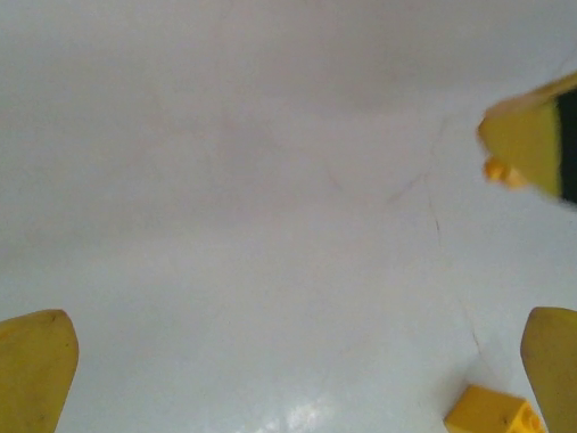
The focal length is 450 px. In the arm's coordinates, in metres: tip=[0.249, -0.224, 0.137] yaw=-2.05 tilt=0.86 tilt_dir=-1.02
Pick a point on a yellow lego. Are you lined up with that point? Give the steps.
Yellow lego: pixel (486, 414)
Going straight down, the gripper lands at: (155, 308)
Error right in the image ~ 0.180 m
Error up in the image ~ -0.063 m
Image right, in the arm's axes = (cos(yaw), sin(yaw)) = (cos(-2.05), sin(-2.05)) = (-0.461, -0.887)
Image up, in the arm's axes = (-sin(yaw), cos(yaw)) = (0.887, -0.461)
Move = error right * image right + error up * image up = 0.180 * (-0.461, -0.887) + (-0.063) * (0.887, -0.461) = (-0.139, -0.131) m
Goal = tip + move = (0.249, -0.224) + (-0.139, -0.131) = (0.110, -0.355) m
Length of the move = sqrt((-0.139)**2 + (-0.131)**2) = 0.191 m
Lined up (within 0.02 m)? 0.191 >= 0.02, so no
